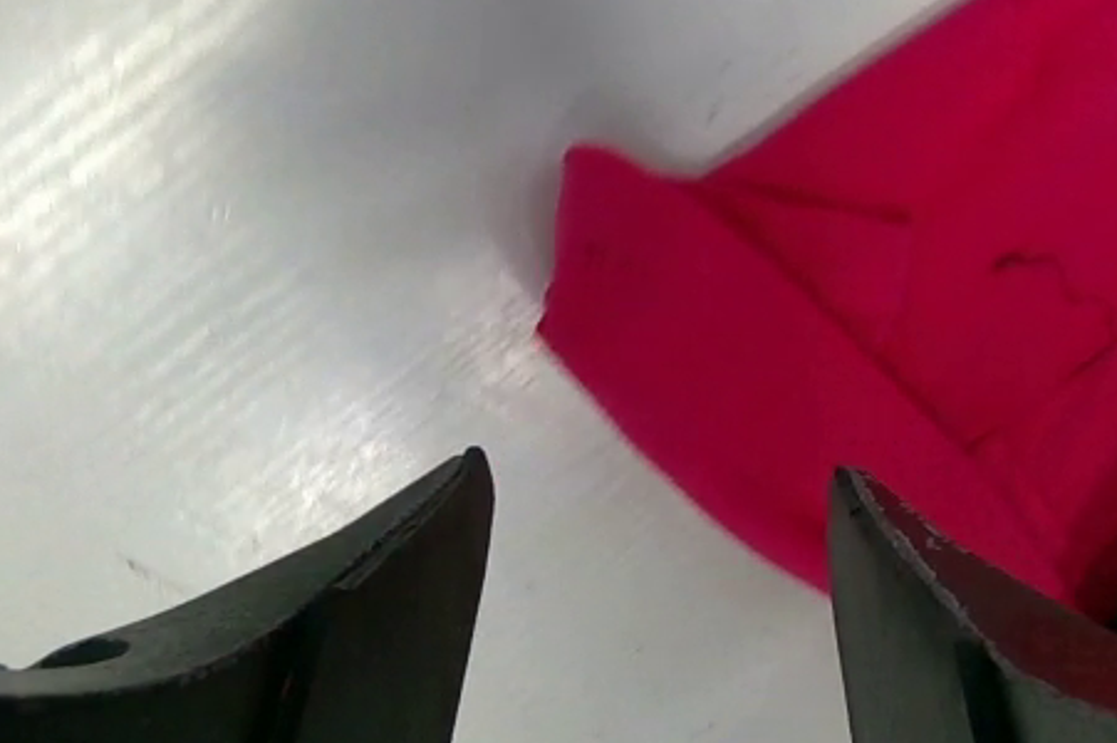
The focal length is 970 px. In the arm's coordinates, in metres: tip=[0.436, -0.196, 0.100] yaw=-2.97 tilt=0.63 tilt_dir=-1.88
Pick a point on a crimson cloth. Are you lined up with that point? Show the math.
Crimson cloth: pixel (986, 281)
Going straight down, the gripper lands at: (558, 334)
Gap right in the picture ~ 0.112 m
Gap up in the picture ~ 0.005 m
Picture right, in the arm's axes = (cos(yaw), sin(yaw)) = (cos(-2.97), sin(-2.97)) = (-0.985, -0.171)
Picture up, in the arm's axes = (-sin(yaw), cos(yaw)) = (0.171, -0.985)
Move = gap right * picture right + gap up * picture up = 0.112 * (-0.985, -0.171) + 0.005 * (0.171, -0.985) = (-0.109, -0.024) m
New position = tip + move = (0.436, -0.196) + (-0.109, -0.024) = (0.327, -0.220) m
Distance to move = sqrt((-0.109)**2 + (-0.024)**2) = 0.112 m
Lined up (within 0.02 m)? 0.112 >= 0.02, so no
